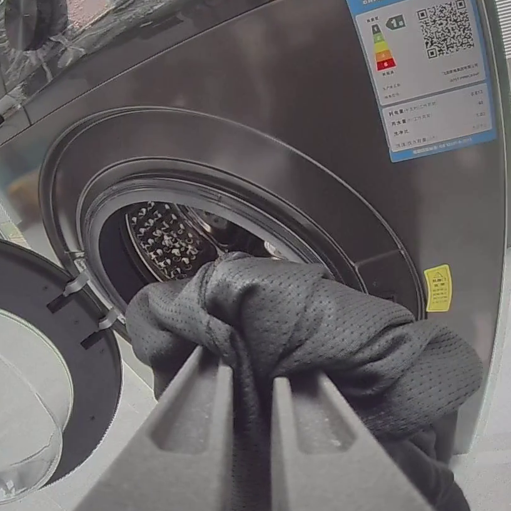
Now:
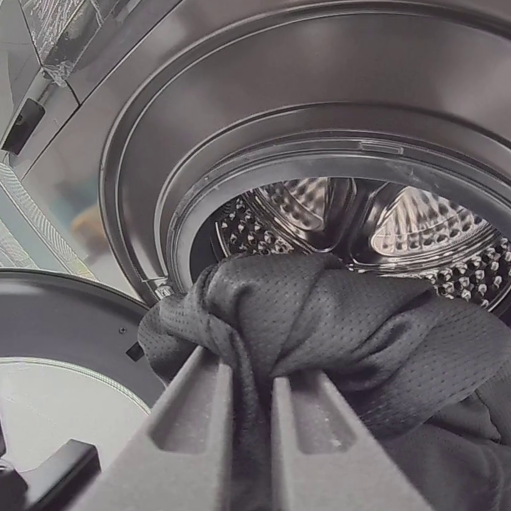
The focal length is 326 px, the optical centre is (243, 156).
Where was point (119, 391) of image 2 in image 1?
[37, 335]
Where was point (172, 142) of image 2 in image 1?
[91, 162]
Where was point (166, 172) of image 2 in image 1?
[86, 180]
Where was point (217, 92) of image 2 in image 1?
[119, 140]
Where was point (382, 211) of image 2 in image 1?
hidden
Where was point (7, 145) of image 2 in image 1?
out of view
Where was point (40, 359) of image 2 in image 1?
out of view
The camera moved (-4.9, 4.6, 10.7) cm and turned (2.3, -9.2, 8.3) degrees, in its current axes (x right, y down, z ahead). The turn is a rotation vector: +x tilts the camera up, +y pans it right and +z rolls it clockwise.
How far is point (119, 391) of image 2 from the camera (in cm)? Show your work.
Match in image 1: (37, 335)
Lens distortion: too large to triangulate
Depth ≈ 28.5 cm
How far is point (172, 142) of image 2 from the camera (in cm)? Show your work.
Match in image 1: (91, 162)
Lens distortion: too large to triangulate
Depth ≈ 21.6 cm
